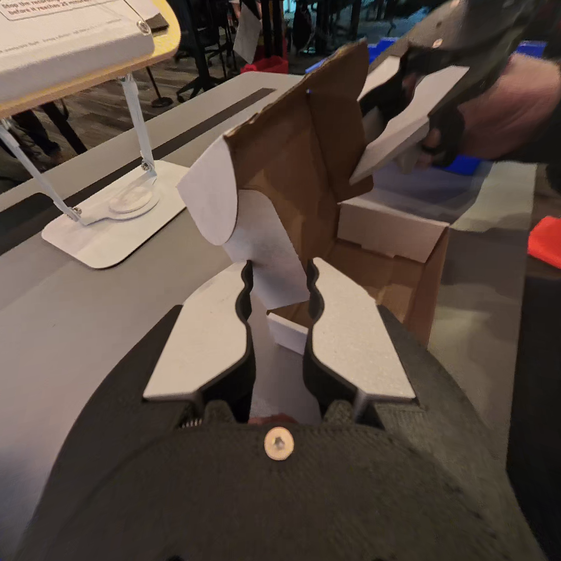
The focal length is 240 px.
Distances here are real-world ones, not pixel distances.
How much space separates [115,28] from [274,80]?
55.8 cm

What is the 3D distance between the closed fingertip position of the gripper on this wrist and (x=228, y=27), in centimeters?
402.6

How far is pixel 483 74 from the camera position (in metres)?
0.156

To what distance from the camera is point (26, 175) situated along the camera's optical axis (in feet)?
6.269

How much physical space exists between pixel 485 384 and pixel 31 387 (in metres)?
0.390

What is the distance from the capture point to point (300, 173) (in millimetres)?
171

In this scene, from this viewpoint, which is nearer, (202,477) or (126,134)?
(202,477)

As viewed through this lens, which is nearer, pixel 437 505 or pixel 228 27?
pixel 437 505

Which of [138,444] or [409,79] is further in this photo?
[409,79]

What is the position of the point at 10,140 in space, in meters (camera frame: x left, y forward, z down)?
(0.256, 0.223, -0.132)

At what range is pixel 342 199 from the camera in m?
0.224

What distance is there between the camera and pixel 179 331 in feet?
0.265

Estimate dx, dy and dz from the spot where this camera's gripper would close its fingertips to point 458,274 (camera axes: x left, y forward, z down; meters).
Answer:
(-0.186, 0.104, 0.004)

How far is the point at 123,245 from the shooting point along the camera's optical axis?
31.1 cm

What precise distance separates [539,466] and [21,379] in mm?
418

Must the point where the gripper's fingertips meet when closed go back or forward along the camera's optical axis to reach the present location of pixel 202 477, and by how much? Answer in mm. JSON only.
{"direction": "back", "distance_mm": 98}

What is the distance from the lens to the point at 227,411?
0.058m

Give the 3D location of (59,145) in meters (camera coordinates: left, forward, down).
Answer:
(2.074, 2.206, -1.267)

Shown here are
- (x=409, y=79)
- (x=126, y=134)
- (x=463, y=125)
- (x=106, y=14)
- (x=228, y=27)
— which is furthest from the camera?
(x=228, y=27)

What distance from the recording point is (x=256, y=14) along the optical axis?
2630 millimetres

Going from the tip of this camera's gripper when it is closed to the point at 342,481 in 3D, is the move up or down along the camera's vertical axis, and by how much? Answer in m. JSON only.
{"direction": "down", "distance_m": 0.048}

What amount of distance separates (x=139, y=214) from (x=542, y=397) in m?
0.471

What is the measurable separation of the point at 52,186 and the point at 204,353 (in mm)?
559

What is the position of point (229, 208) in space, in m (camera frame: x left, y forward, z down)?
(0.022, 0.101, -0.031)

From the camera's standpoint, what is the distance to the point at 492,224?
11.18 inches

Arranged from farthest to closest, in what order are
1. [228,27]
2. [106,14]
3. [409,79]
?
1. [228,27]
2. [106,14]
3. [409,79]
